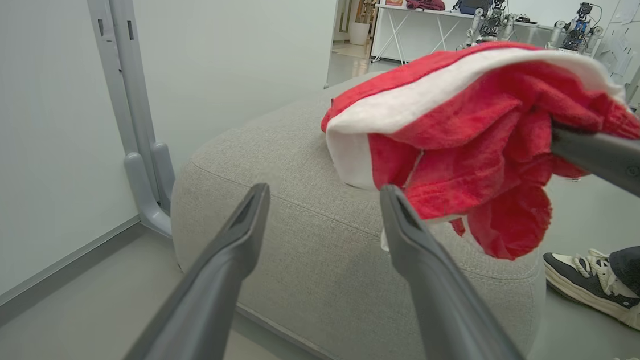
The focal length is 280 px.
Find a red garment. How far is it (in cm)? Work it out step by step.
Location: (464, 106)
Endpoints: (436, 217), (522, 44)
Size in pixels = √((522 - 436)² + (217 - 44)²) = 193 px
Real size ≈ 9.1 cm
Distance from the camera = focal length × real size / size in pixels = 280 × 9.1 / 193 = 13.2 cm
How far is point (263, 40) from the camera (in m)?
0.870
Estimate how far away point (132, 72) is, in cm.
55.3
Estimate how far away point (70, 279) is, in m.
0.568
